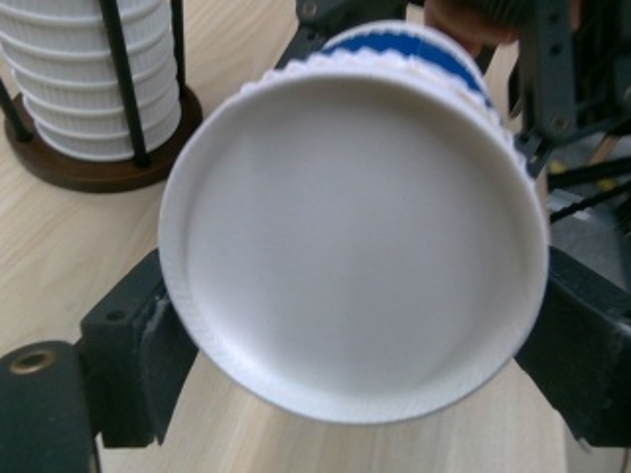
[request] Check whether the cup at (353, 241) measures more than 0.025m from side to side.
[reply] yep
